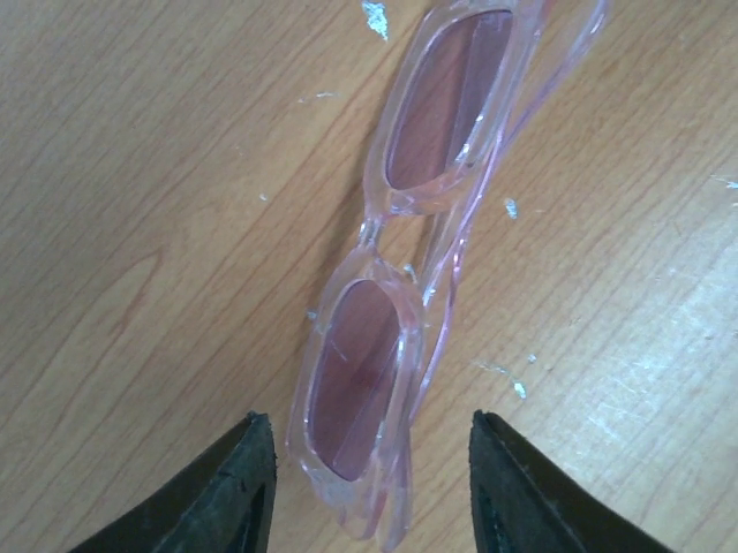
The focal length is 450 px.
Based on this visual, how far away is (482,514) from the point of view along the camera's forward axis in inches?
3.49

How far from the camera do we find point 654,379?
0.132 metres

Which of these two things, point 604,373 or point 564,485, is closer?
point 564,485

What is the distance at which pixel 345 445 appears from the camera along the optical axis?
0.137 meters

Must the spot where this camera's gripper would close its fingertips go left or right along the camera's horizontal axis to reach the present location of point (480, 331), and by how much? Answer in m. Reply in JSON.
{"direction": "right", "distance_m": 0.033}

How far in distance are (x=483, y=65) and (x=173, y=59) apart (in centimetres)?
9.7

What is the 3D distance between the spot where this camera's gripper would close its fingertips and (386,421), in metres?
0.041

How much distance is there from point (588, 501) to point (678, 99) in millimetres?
125

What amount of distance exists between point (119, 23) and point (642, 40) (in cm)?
16.2

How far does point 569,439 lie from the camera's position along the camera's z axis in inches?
5.25

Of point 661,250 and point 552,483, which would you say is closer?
point 552,483

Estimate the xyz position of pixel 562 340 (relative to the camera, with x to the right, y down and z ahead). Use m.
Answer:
(0.059, 0.019, 0.134)

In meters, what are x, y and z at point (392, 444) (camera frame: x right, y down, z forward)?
(0.008, 0.050, 0.134)

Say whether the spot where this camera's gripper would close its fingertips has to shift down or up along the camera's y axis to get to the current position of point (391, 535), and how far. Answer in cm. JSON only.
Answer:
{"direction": "down", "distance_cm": 4.4}

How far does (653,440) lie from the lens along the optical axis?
13.2 centimetres

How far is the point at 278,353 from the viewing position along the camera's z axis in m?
0.140

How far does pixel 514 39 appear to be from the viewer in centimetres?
13.4

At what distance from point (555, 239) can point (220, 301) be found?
0.340ft

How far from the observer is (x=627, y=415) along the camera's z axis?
0.433ft

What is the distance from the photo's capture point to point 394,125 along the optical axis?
0.137m

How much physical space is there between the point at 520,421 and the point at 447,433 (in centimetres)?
2.2

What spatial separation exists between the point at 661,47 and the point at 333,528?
175 mm

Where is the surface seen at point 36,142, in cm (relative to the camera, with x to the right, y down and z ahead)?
(-10.7, -4.4, 14.5)

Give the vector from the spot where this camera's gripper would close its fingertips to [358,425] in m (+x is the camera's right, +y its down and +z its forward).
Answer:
(-0.004, 0.010, 0.041)

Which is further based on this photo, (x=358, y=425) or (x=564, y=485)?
(x=358, y=425)
